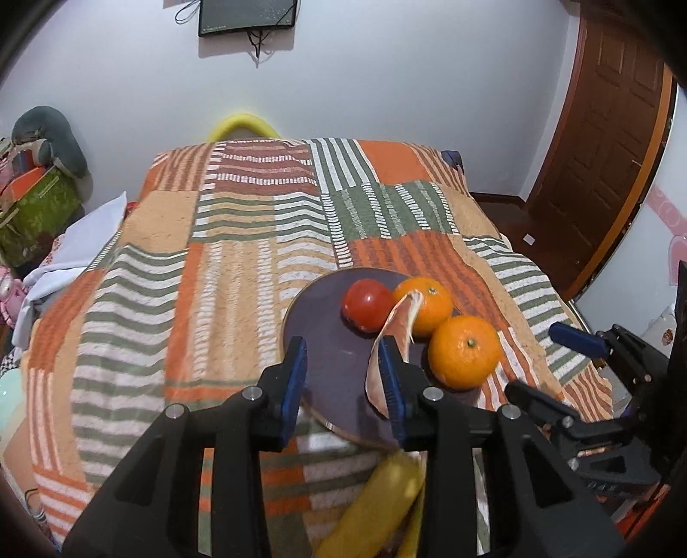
Question: The point at x=457, y=142 is how far from the camera?
Answer: 135.4 cm

Question: Between the point at x=234, y=418 and the point at x=351, y=335, what's closest to the camera?
Answer: The point at x=234, y=418

Question: Less than 27 cm between the lens and the point at x=482, y=236? (Y/N)
Answer: N

Question: Find the distance between the point at x=331, y=62 and the camera.
Answer: 88.7 cm

Question: In this image, which is closer: the point at x=378, y=210 or the point at x=448, y=416?
Answer: The point at x=448, y=416

